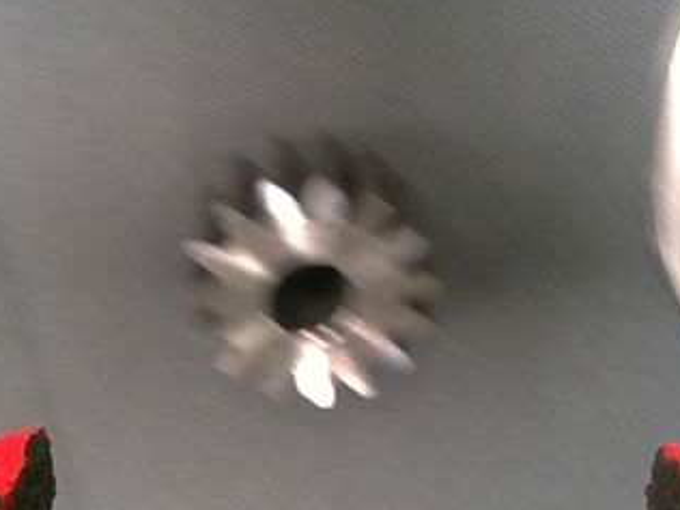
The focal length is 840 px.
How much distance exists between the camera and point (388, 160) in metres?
0.16

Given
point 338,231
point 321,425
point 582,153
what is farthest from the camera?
point 321,425

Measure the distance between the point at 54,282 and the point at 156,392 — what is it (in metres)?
0.03

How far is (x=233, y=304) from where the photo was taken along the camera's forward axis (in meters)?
0.15

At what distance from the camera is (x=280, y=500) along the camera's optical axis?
195 millimetres

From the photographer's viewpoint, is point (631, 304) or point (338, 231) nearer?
point (338, 231)

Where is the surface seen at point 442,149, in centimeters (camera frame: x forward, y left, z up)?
(15.8, -1.9, 2.0)

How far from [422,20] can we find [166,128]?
49 millimetres

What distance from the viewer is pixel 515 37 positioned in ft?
0.49

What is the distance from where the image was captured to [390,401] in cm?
18.4

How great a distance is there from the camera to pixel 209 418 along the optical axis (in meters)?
0.18

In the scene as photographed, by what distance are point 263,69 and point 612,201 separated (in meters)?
0.07

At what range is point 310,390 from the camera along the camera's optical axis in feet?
0.51

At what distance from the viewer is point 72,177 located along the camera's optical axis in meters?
0.16

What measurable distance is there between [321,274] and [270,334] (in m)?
0.01

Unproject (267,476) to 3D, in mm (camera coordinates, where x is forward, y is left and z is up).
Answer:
(192, 17, -51)

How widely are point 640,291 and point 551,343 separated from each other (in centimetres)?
2.0

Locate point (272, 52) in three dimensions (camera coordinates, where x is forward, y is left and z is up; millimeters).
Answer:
(148, 12, 36)

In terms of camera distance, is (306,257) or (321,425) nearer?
(306,257)

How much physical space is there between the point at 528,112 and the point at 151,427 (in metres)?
0.10

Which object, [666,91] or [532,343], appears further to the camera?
[532,343]

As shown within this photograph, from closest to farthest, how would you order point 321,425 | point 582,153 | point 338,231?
point 338,231 → point 582,153 → point 321,425

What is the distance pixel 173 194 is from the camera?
0.521 feet
